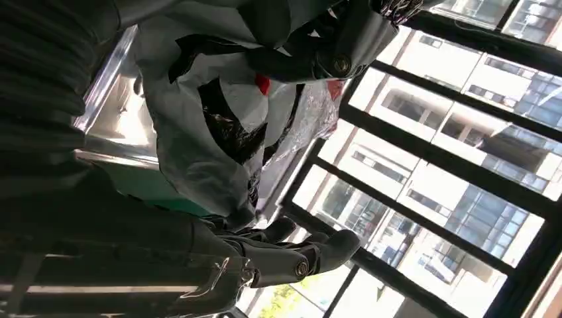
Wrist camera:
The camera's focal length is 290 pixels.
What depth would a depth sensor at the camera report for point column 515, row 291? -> Point column 515, row 291 is at a depth of 2.33 metres.
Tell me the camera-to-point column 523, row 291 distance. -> Seen from the camera, point column 523, row 291 lies at a depth of 2.30 metres.
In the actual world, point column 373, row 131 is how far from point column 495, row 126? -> The Euclidean distance from point column 373, row 131 to point column 495, row 126 measures 1.07 metres.
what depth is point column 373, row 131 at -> Point column 373, row 131 is at a depth of 2.97 metres.
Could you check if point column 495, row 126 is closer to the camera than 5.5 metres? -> Yes
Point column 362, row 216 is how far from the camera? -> Measured from the camera, point column 362, row 216 is 2.87 metres away.
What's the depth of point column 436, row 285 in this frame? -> Measured from the camera, point column 436, row 285 is 2.53 metres away.
